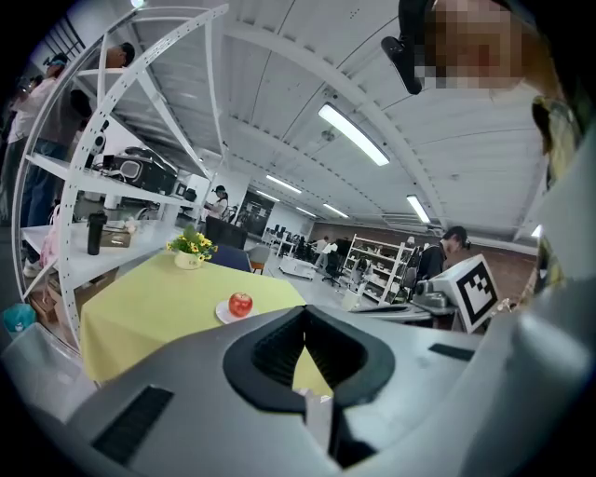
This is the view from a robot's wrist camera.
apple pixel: (x=241, y=305)
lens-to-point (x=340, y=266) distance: 4.90 m
